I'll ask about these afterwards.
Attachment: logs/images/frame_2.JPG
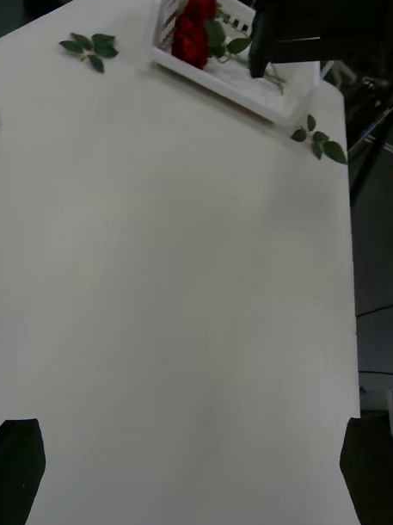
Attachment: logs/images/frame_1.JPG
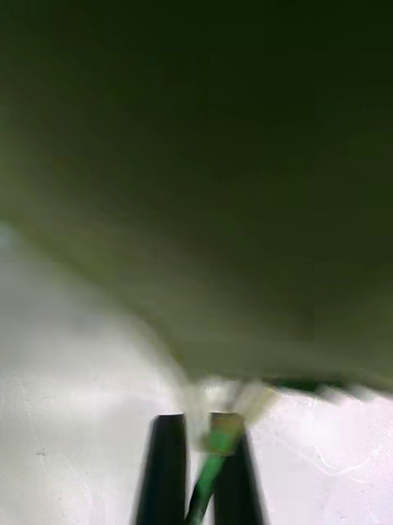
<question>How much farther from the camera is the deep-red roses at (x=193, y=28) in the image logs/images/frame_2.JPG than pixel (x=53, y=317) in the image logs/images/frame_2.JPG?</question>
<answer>Approx. 31 cm.</answer>
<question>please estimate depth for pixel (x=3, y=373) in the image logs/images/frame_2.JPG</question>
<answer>Approx. 31 cm.</answer>
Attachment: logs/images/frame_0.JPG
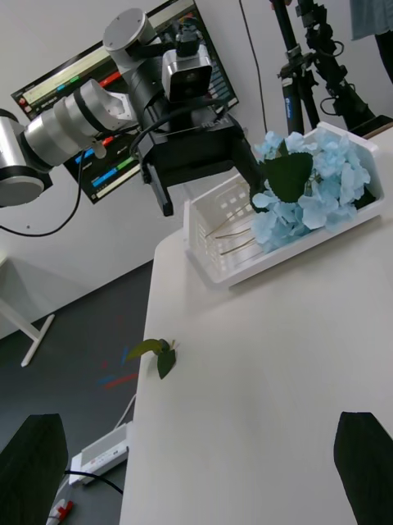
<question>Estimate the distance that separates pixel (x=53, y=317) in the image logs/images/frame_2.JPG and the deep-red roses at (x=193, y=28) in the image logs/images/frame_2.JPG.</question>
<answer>Approx. 63 cm.</answer>
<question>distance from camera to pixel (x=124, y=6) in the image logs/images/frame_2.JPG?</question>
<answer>Approx. 81 cm.</answer>
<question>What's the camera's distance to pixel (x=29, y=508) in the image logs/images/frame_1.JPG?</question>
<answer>Approx. 13 cm.</answer>
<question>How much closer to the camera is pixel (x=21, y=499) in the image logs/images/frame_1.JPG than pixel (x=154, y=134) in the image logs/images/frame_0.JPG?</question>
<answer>20 cm.</answer>
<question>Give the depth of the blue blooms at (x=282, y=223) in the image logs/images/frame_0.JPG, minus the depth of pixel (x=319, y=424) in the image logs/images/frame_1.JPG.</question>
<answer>46 cm.</answer>
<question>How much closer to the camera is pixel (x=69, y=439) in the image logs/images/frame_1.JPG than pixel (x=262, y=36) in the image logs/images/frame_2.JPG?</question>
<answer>16 cm.</answer>
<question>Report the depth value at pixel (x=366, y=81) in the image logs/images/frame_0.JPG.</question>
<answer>Approx. 199 cm.</answer>
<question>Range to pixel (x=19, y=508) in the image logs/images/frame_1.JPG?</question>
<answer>Approx. 13 cm.</answer>
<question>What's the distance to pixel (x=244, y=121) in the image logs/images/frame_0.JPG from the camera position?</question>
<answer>Approx. 212 cm.</answer>
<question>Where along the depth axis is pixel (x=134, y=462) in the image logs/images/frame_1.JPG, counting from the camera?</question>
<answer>Approx. 12 cm.</answer>
